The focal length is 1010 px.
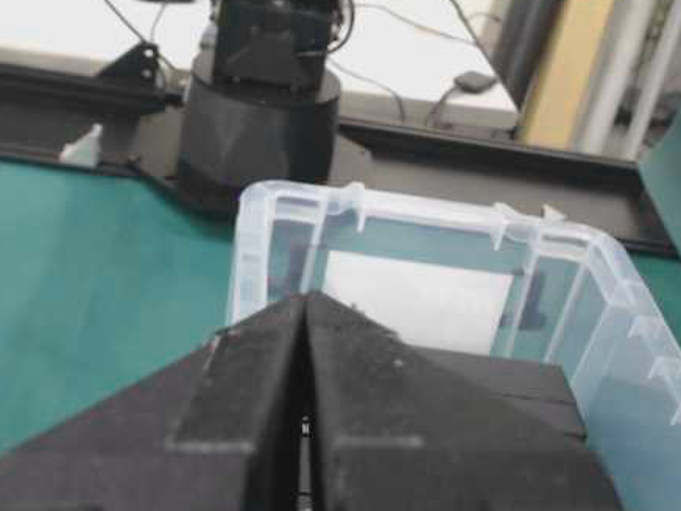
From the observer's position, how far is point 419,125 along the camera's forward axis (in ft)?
3.822

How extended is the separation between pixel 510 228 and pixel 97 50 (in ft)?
2.386

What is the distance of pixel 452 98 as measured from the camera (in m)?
1.174

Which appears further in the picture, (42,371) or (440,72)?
(440,72)

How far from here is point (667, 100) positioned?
2.767 metres

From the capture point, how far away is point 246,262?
437 millimetres

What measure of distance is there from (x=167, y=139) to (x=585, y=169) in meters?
0.393

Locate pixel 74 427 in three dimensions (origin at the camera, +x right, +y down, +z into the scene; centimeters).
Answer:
(-2.6, 1.7, 9.9)

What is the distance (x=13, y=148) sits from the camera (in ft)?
2.616

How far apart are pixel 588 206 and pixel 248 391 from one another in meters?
0.846

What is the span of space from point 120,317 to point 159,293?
0.129 ft

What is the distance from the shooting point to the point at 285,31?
761 millimetres

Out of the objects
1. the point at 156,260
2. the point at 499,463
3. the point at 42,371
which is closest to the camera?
the point at 499,463

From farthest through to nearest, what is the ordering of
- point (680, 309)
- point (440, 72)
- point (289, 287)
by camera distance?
point (440, 72) → point (680, 309) → point (289, 287)

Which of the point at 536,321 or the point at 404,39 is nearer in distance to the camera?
the point at 536,321

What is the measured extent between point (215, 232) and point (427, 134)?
273 millimetres

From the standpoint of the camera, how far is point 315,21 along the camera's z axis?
76.0cm

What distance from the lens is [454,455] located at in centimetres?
9.1

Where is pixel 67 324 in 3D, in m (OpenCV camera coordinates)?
(-0.170, 0.043, 0.628)

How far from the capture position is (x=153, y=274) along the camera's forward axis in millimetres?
695

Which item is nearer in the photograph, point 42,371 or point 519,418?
point 519,418

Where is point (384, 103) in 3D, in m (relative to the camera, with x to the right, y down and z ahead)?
(0.049, -0.170, 1.145)
